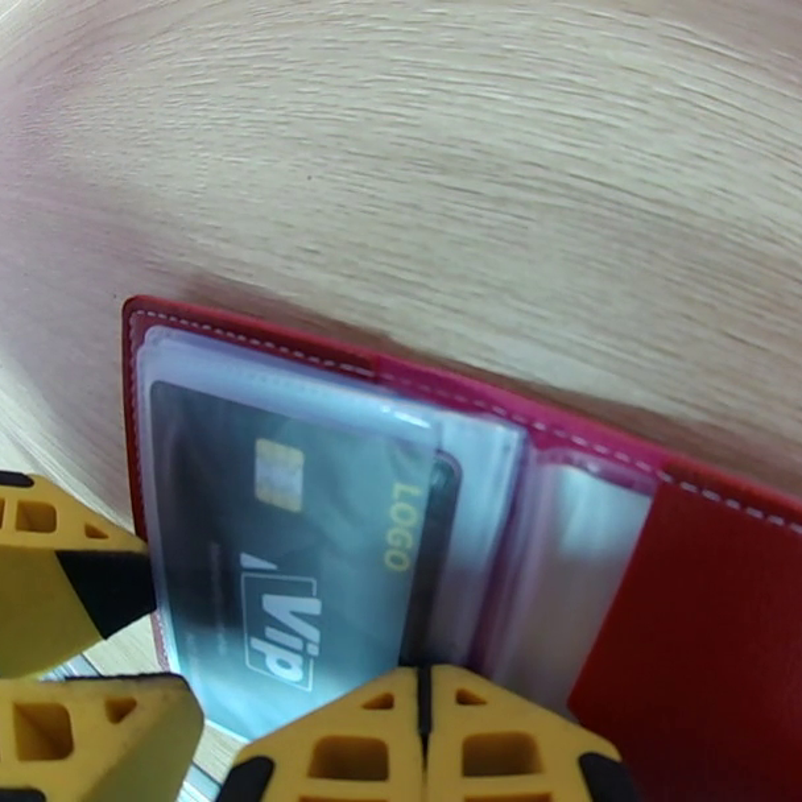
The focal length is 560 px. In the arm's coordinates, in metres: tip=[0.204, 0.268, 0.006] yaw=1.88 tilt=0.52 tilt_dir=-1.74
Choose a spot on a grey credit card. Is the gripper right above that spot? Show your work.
Grey credit card: pixel (300, 533)
Going straight down, the gripper lands at: (447, 676)
Gap right in the image ≈ -0.022 m
Gap up in the image ≈ 0.029 m
Image right, in the arm's axes = (cos(yaw), sin(yaw)) = (cos(1.88), sin(1.88)) = (-0.304, 0.953)
Image up, in the arm's axes = (-sin(yaw), cos(yaw)) = (-0.953, -0.304)
Move = gap right × image right + gap up × image up = -0.022 × (-0.304, 0.953) + 0.029 × (-0.953, -0.304) = (-0.021, -0.030) m
Target = tip + move = (0.204, 0.268) + (-0.021, -0.030) = (0.183, 0.238) m
Length of the move = √((-0.021)² + (-0.030)²) = 0.037 m
Lined up (within 0.02 m)? 0.037 ≥ 0.02, so no
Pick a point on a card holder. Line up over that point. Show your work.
Card holder: pixel (736, 633)
Going straight down, the gripper lands at: (447, 676)
Gap right in the image ≈ 0.047 m
Gap up in the image ≈ 0.023 m
Image right, in the arm's axes = (cos(yaw), sin(yaw)) = (cos(1.88), sin(1.88)) = (-0.304, 0.953)
Image up, in the arm's axes = (-sin(yaw), cos(yaw)) = (-0.953, -0.304)
Move = gap right × image right + gap up × image up = 0.047 × (-0.304, 0.953) + 0.023 × (-0.953, -0.304) = (-0.036, 0.038) m
Target = tip + move = (0.204, 0.268) + (-0.036, 0.038) = (0.168, 0.306) m
Length of the move = √((-0.036)² + 0.038²) = 0.052 m
Lined up already (within 0.02 m)? 0.052 ≥ 0.02, so no
